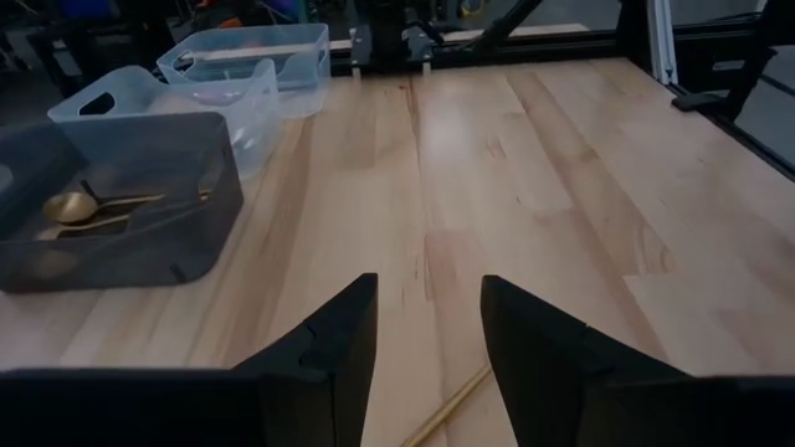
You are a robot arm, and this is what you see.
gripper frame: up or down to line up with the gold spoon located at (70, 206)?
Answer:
down
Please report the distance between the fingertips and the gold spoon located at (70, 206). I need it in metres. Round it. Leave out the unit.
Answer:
0.41
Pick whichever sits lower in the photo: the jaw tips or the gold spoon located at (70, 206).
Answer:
the jaw tips
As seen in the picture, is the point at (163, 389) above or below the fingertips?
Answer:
below
